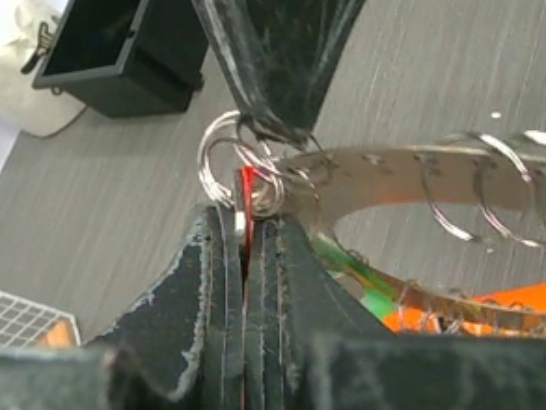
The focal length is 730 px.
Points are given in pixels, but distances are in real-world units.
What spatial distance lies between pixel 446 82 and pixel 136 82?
0.767 ft

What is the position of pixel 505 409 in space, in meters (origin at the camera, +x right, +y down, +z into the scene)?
(0.010, 0.009, 0.032)

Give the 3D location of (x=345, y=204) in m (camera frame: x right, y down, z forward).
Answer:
(0.016, -0.001, 0.159)

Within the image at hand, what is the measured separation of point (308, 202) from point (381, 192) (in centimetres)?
1.7

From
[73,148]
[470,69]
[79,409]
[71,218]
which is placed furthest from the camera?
[73,148]

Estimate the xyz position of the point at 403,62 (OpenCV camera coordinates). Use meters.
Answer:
(0.084, -0.092, 0.467)

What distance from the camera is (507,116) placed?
16.02 inches

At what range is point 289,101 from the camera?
148mm

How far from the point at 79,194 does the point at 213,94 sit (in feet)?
0.511

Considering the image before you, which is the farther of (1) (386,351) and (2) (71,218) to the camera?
(2) (71,218)

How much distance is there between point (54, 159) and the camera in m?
0.683

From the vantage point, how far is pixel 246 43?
5.74 inches

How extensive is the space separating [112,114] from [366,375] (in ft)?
2.033

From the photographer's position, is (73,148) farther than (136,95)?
Yes

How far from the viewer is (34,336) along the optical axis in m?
0.566

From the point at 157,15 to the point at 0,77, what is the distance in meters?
0.169

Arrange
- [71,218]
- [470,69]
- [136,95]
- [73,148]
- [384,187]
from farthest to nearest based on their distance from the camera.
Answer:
[73,148]
[71,218]
[136,95]
[470,69]
[384,187]

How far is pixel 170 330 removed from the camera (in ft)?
0.267

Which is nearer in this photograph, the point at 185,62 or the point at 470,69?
the point at 470,69

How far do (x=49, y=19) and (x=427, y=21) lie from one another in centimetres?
35.1

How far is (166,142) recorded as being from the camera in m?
0.588

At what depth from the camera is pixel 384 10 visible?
495mm

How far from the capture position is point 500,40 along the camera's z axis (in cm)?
42.8
